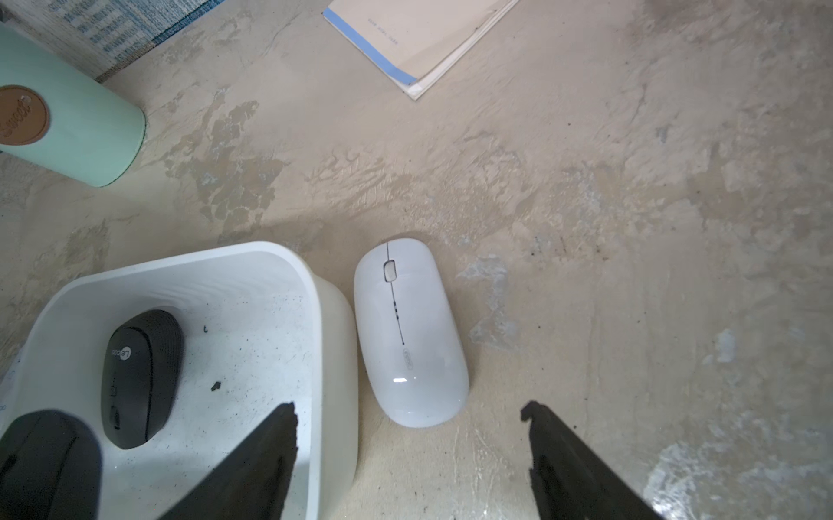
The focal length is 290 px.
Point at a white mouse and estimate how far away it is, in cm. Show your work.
Pixel: (409, 338)
Edges: (361, 347), (453, 321)
Size in pixels = √((453 - 361)² + (347 - 321)²) = 96 px
Physical size ≈ 5.7 cm
Distance from the camera = focal length × physical size / size in pixels = 290 × 5.7 / 96 = 17.2 cm
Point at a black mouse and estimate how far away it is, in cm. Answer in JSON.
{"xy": [143, 358], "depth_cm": 22.6}
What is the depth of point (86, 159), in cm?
32.1
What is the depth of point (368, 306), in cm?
18.2
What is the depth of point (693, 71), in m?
0.187
